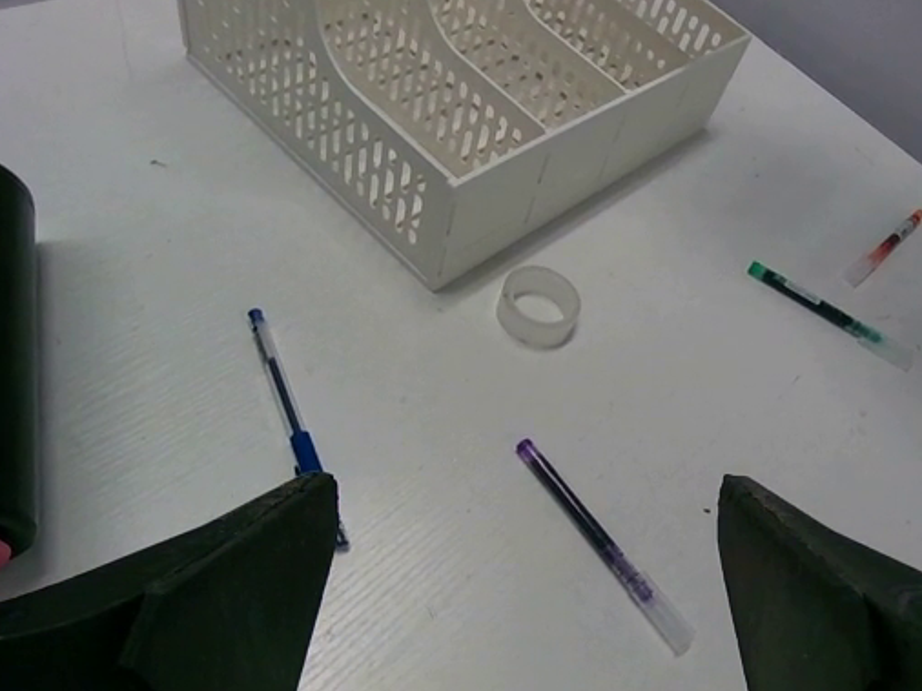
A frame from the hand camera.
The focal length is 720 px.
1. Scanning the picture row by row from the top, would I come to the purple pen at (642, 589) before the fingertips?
no
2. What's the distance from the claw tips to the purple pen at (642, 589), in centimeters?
25 cm
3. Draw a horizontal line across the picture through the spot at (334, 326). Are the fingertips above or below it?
below
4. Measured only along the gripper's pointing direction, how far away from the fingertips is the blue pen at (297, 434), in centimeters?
14 cm
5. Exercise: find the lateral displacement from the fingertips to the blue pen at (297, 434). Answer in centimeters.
13 cm to the left
